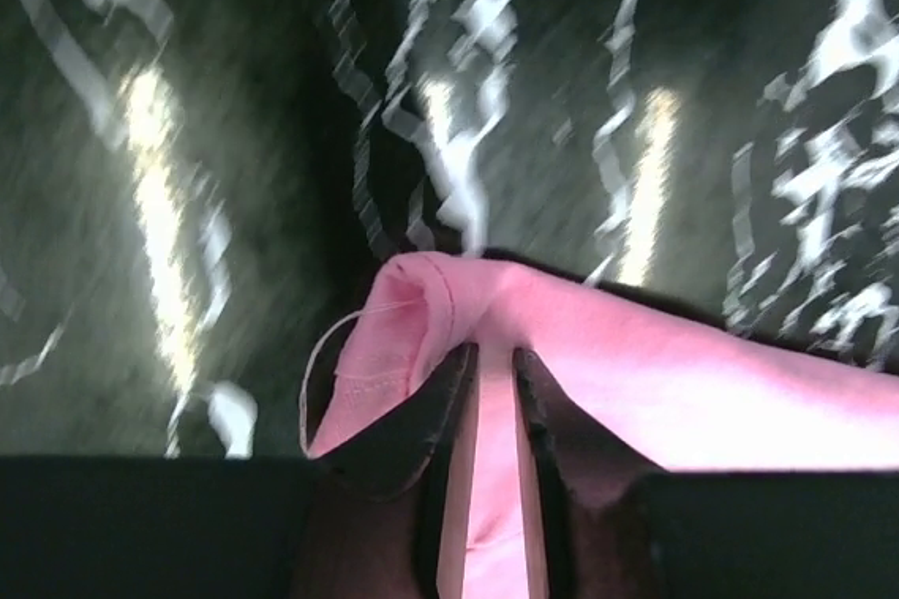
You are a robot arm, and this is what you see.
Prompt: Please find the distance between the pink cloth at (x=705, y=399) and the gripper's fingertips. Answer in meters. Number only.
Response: 0.066

